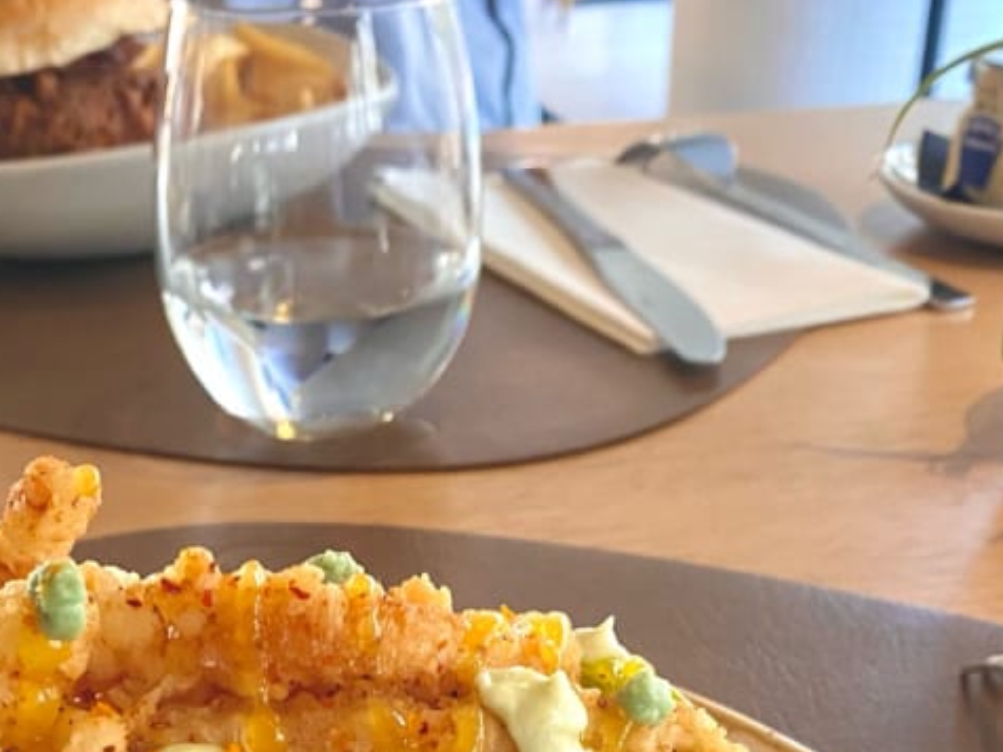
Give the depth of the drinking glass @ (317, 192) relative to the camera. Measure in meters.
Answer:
0.537 m
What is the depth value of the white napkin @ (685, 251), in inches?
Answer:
24.7 in
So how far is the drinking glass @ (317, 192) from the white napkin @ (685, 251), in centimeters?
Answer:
13.0 cm
